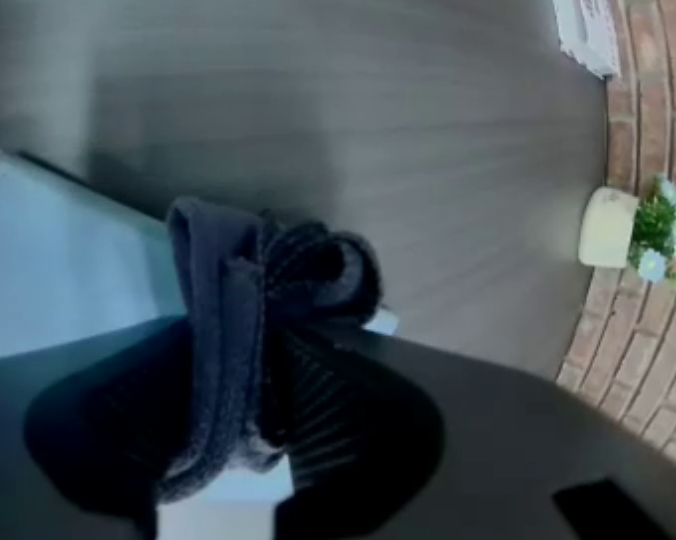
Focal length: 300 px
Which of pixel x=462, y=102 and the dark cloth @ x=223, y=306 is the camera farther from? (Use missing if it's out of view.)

Pixel x=462, y=102.

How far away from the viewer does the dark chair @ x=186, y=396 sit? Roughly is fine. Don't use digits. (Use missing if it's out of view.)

missing

